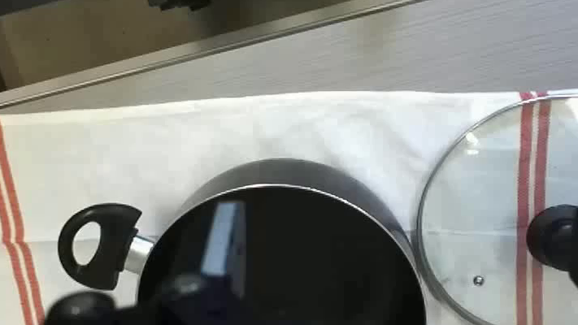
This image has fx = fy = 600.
Of the surface at (108, 231) and the surface at (16, 48), is the latter farther from the camera?
(A) No
(B) Yes
B

Of the surface at (58, 64) and the surface at (47, 138), is the latter farther from the camera?
(A) No
(B) Yes
A

Quick check: how far is the surface at (108, 231) from the surface at (449, 17)?
(A) 8.9 cm
(B) 17.5 cm
(C) 67.3 cm
(D) 34.3 cm
D

How far from the camera would you say the surface at (493, 177) is?
(A) 126.6 cm
(B) 83.4 cm
(C) 192.1 cm
(D) 55.0 cm
D

